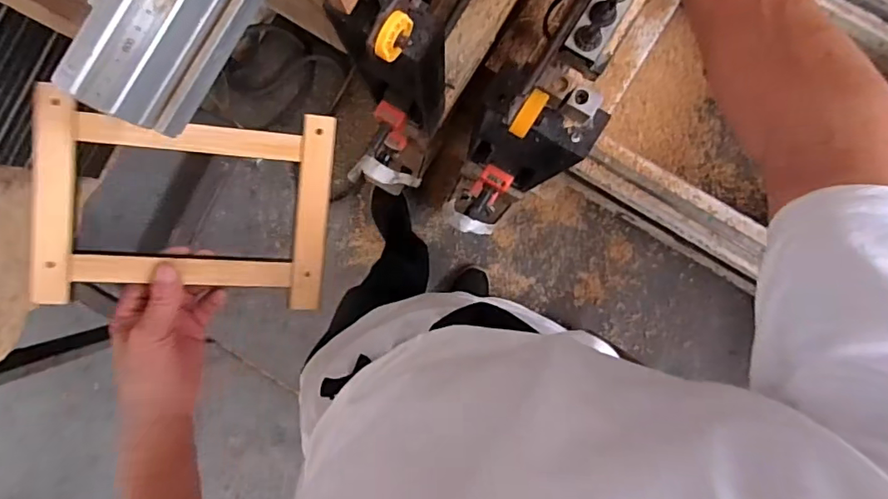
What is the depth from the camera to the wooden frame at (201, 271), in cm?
46.1
